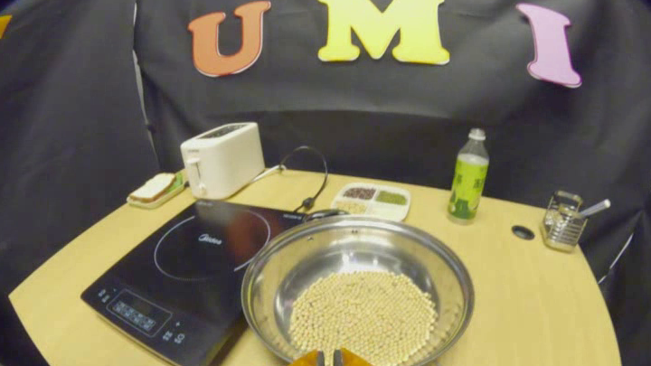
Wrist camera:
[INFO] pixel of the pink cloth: Not in frame
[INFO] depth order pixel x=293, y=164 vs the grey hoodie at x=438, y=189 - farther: Not in the image
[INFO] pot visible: Yep
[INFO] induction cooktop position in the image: x=177, y=270
